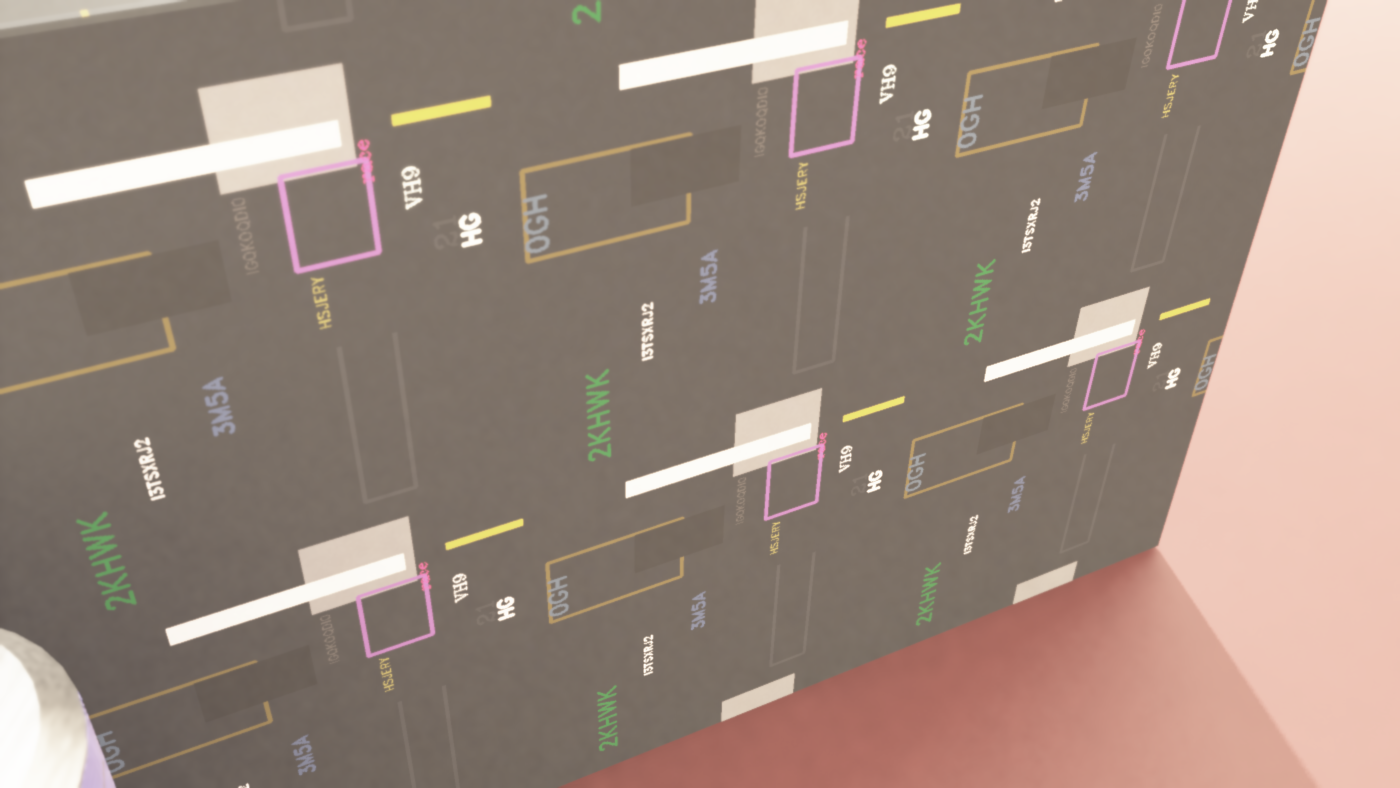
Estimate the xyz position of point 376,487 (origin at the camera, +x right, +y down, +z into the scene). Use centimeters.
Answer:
(-5.5, 1.6, 23.6)

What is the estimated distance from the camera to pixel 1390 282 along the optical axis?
0.483 metres

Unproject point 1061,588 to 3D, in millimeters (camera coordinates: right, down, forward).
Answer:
(95, 51, 362)

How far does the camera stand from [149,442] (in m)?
0.210

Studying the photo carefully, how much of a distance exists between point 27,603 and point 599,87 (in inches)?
4.73

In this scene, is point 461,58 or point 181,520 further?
point 181,520

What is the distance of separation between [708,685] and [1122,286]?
12.8 centimetres

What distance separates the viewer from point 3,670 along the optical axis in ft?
0.528

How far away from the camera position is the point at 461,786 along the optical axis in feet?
0.959

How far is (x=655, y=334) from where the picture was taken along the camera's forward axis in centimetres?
24.6

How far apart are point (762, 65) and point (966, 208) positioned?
6.1cm

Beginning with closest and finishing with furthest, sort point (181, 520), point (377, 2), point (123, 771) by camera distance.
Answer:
point (377, 2) → point (181, 520) → point (123, 771)

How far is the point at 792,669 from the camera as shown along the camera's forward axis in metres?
0.326

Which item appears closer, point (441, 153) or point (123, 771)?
point (441, 153)

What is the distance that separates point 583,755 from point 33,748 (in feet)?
0.545

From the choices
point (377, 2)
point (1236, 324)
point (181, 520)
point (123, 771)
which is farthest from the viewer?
point (1236, 324)

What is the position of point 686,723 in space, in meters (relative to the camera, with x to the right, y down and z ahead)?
(-0.003, 0.076, 0.318)

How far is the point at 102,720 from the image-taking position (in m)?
0.237

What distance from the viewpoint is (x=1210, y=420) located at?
41.9 centimetres

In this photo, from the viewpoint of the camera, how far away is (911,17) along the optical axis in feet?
0.764

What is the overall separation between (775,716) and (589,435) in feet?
0.354

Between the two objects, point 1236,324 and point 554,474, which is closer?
point 554,474

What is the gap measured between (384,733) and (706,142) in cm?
13.3
